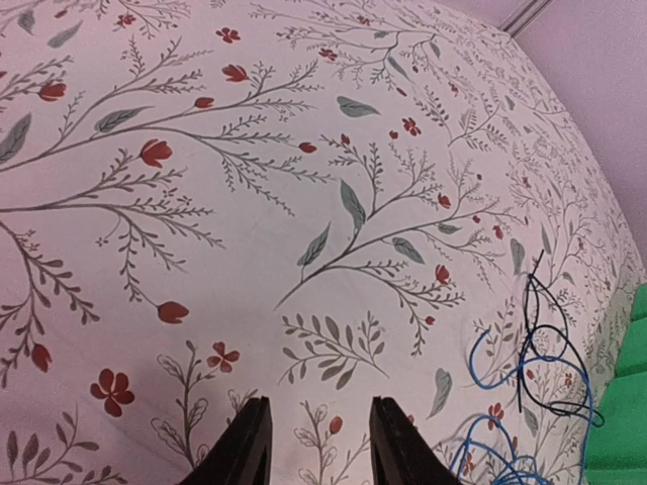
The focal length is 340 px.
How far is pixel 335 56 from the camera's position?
9.11 inches

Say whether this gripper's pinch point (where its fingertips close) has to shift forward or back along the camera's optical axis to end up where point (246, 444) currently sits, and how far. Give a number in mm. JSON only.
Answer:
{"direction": "back", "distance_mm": 25}

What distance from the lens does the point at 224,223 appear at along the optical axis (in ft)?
0.48

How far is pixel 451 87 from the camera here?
0.29m

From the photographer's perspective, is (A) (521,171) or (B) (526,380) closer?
(B) (526,380)

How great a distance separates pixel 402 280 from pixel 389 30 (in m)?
0.25

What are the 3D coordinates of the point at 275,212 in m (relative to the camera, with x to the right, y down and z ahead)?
(-0.021, -0.012, 0.160)

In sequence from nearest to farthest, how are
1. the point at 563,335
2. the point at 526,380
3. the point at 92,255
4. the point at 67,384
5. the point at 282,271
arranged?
the point at 67,384 < the point at 92,255 < the point at 282,271 < the point at 526,380 < the point at 563,335

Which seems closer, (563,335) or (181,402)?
(181,402)

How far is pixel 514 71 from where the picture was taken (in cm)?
42.3

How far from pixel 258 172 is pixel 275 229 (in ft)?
0.10

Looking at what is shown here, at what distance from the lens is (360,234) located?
176 millimetres

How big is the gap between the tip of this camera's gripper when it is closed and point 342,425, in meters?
0.05

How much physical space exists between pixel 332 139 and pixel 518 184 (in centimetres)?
19.0

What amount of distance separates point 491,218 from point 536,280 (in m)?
0.06

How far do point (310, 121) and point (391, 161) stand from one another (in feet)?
0.18

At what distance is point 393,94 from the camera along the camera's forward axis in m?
0.24

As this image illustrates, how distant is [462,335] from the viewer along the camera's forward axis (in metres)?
0.18

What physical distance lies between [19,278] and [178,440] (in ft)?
0.29

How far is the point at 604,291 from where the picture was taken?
29.4cm

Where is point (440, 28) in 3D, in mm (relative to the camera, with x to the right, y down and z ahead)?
(147, -257, 353)

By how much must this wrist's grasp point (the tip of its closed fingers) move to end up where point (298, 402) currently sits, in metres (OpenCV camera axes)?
(-0.009, 0.016, 0.036)

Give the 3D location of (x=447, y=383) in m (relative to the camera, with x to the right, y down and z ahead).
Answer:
(0.067, 0.077, 0.163)

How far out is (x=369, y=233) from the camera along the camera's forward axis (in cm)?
17.8

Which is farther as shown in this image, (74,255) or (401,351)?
(401,351)

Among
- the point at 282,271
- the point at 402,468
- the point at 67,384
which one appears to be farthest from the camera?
the point at 282,271

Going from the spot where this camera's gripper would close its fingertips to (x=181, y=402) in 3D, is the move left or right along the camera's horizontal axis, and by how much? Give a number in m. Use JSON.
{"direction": "left", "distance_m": 0.052}
